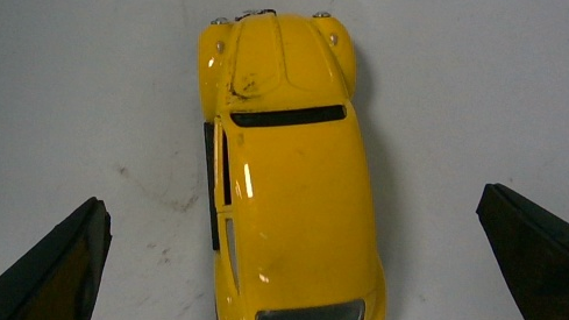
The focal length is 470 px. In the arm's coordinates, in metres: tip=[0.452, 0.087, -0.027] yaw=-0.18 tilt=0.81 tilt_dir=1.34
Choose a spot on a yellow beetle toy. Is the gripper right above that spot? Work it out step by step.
Yellow beetle toy: at (289, 198)
Going straight down, the gripper lands at: (267, 204)
Gap right in the image ≈ 0.006 m
Gap up in the image ≈ 0.001 m
Image right, in the arm's axes = (cos(yaw), sin(yaw)) = (cos(-0.18), sin(-0.18)) = (0.984, -0.179)
Image up, in the arm's axes = (-sin(yaw), cos(yaw)) = (0.179, 0.984)
Move = gap right × image right + gap up × image up = 0.006 × (0.984, -0.179) + 0.001 × (0.179, 0.984) = (0.006, 0.000) m
Target = tip + move = (0.452, 0.087) + (0.006, 0.000) = (0.458, 0.087) m
Length of the move = √(0.006² + 0.000²) = 0.006 m
Lined up (within 0.02 m)? 0.006 < 0.02, so yes
